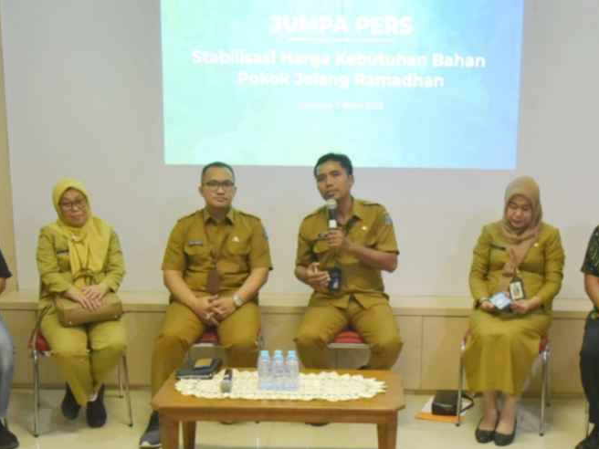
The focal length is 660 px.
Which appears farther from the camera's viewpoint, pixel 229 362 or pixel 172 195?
pixel 172 195

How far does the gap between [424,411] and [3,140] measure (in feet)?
9.86

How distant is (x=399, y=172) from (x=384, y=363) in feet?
4.10

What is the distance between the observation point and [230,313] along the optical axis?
349cm

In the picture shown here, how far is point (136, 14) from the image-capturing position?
4.05 m

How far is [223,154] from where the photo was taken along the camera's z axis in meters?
4.11

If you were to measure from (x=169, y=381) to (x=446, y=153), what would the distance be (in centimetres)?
218

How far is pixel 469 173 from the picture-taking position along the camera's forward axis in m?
4.06

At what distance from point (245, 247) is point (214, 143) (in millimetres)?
822

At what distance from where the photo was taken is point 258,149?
4095 mm

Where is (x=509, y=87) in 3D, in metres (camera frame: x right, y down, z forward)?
(1.27, -0.83, 3.97)

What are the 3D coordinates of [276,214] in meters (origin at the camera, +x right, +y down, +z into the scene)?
(-0.15, -0.07, 4.16)

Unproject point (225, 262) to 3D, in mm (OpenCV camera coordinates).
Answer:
(-405, 210, 3624)

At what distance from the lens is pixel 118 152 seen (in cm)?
416

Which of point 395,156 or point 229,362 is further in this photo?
point 395,156

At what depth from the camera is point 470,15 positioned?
3.93 m

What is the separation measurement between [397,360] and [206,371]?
136 cm

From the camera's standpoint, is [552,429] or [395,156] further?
[395,156]

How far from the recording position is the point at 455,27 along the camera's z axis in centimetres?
395

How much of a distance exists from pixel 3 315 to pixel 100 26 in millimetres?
1830

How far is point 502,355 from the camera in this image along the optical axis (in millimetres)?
3227
